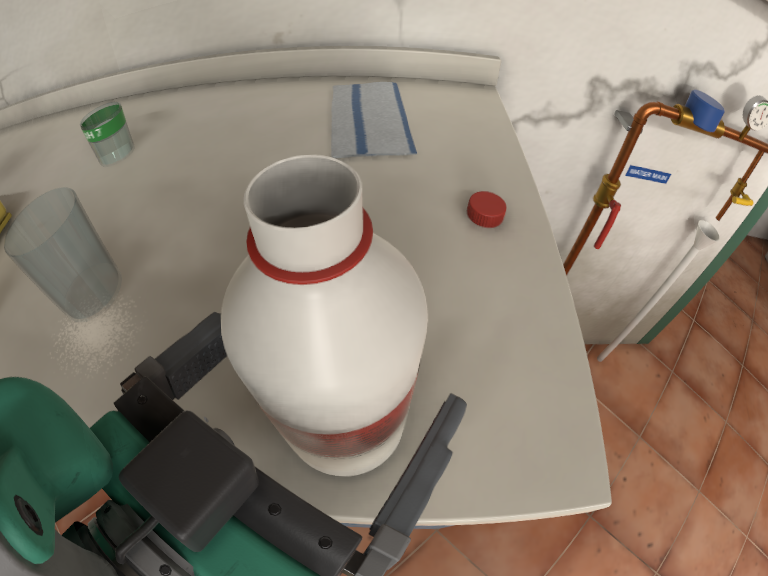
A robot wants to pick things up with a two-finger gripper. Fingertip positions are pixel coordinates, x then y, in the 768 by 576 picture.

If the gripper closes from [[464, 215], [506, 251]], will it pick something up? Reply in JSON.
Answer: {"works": false, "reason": "finger_hits_object"}

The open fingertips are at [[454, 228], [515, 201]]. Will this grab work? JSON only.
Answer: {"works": true}

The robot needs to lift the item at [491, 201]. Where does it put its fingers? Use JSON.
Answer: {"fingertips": [[456, 204], [513, 221]]}

